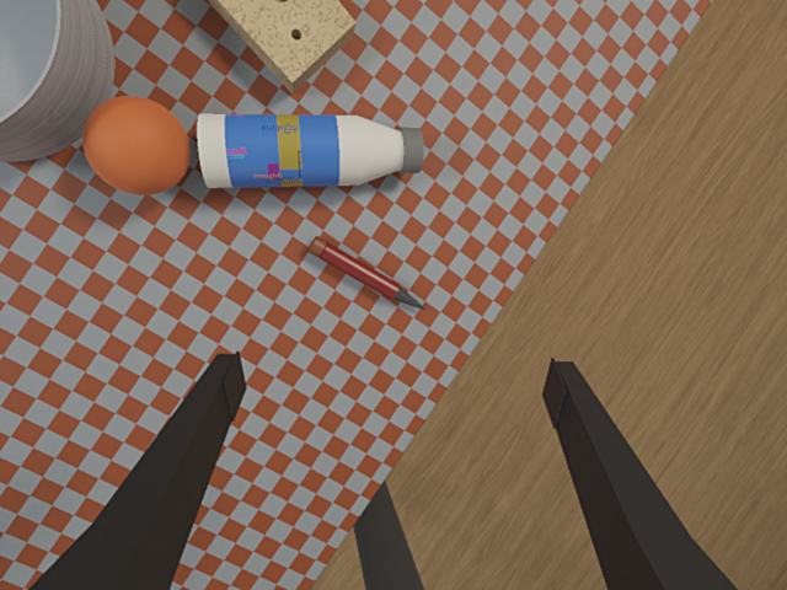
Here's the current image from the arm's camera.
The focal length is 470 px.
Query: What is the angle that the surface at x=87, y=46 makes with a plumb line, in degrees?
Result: 1°
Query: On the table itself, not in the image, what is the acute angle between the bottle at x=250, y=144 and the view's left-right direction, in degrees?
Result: 2°
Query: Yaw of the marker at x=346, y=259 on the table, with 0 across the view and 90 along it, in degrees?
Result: 31°
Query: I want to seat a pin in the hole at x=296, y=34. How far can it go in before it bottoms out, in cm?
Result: 1.1 centimeters
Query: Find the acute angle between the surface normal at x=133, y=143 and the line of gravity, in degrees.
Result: 11°
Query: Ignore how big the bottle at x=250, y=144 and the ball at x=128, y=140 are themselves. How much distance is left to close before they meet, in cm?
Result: 0.8 centimeters
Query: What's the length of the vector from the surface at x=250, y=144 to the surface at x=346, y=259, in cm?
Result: 9.8 centimeters
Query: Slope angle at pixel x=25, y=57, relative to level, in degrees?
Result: 0°
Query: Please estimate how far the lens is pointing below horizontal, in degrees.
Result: 76°
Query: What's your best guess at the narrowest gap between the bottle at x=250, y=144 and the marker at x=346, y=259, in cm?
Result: 3.5 centimeters
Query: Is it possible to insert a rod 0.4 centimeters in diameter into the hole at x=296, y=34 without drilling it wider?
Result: yes
